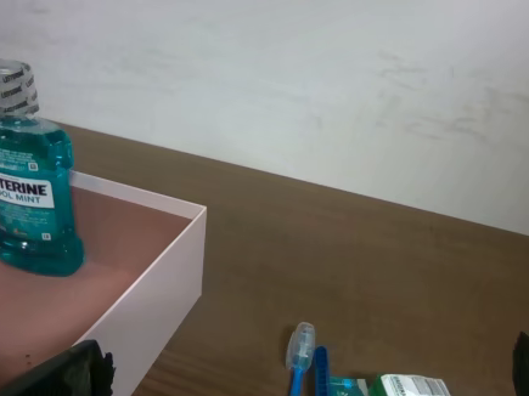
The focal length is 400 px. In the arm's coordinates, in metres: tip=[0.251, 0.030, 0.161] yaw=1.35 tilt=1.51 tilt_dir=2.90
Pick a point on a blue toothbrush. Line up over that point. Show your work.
Blue toothbrush: pixel (302, 340)
Spot straight below the gripper: below the picture
Offset right in the picture ≈ 0.033 m
Offset up in the picture ≈ 0.160 m
Picture right, in the arm's axes = (cos(yaw), sin(yaw)) = (cos(1.35), sin(1.35)) = (0.219, 0.976)
Picture up, in the arm's axes = (-sin(yaw), cos(yaw)) = (-0.976, 0.219)
Move = offset right × picture right + offset up × picture up = 0.033 × (0.219, 0.976) + 0.160 × (-0.976, 0.219) = (-0.149, 0.067) m
Goal = tip + move = (0.251, 0.030) + (-0.149, 0.067) = (0.102, 0.097) m
Distance to move = √((-0.149)² + 0.067²) = 0.163 m
Already lined up (within 0.02 m)? 0.163 ≥ 0.02, so no
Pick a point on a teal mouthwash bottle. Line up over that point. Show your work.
Teal mouthwash bottle: pixel (18, 143)
Spot straight below the gripper: below the picture
Offset right in the picture ≈ -0.196 m
Offset up in the picture ≈ 0.208 m
Picture right, in the arm's axes = (cos(yaw), sin(yaw)) = (cos(1.35), sin(1.35)) = (0.219, 0.976)
Picture up, in the arm's axes = (-sin(yaw), cos(yaw)) = (-0.976, 0.219)
Move = offset right × picture right + offset up × picture up = -0.196 × (0.219, 0.976) + 0.208 × (-0.976, 0.219) = (-0.246, -0.146) m
Goal = tip + move = (0.251, 0.030) + (-0.246, -0.146) = (0.005, -0.116) m
Distance to move = √((-0.246)² + (-0.146)²) = 0.286 m
Already lined up (within 0.02 m)? 0.286 ≥ 0.02, so no
